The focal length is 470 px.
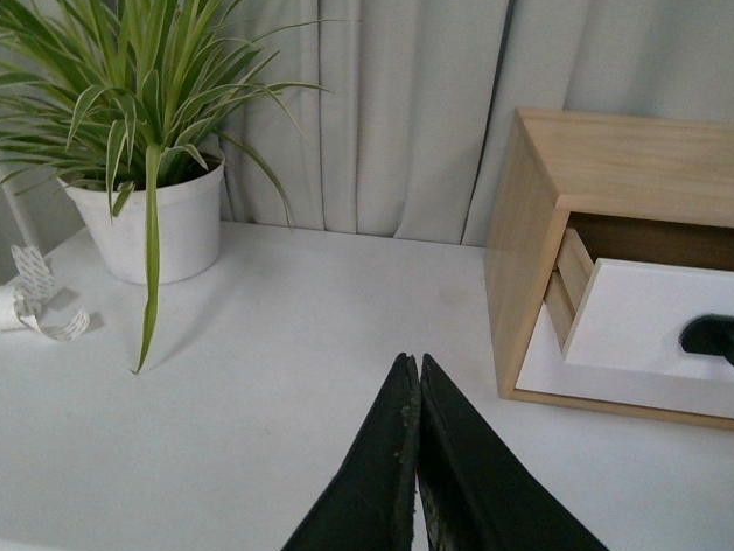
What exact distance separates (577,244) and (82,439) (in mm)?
424

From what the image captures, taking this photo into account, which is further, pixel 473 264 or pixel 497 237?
pixel 473 264

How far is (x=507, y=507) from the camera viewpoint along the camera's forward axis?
0.06 meters

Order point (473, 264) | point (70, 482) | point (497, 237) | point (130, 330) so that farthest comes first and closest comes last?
1. point (473, 264)
2. point (497, 237)
3. point (130, 330)
4. point (70, 482)

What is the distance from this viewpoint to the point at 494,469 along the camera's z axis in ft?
0.21

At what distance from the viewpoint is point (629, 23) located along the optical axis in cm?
50.2

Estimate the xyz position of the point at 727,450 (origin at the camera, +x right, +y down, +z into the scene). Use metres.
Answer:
(0.313, 0.152, 0.400)

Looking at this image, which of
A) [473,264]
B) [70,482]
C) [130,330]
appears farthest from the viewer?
[473,264]

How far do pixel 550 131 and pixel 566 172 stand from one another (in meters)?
0.12

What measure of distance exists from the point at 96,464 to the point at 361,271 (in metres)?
0.36

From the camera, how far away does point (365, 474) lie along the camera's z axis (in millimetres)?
64

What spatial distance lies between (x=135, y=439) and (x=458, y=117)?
1.591ft

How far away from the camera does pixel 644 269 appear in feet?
0.88

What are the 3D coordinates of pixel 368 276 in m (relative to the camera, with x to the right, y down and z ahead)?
(0.001, 0.001, 0.613)

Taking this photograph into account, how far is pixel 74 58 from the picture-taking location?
42.2cm

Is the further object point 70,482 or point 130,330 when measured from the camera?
point 130,330

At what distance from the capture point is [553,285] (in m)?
0.36

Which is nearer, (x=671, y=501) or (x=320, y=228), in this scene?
(x=671, y=501)

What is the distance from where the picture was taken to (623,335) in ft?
0.96

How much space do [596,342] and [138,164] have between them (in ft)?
1.50

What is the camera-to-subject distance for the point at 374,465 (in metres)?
0.07

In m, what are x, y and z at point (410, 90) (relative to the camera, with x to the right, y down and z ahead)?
(0.052, -0.224, 0.566)

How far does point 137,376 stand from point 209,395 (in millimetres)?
78
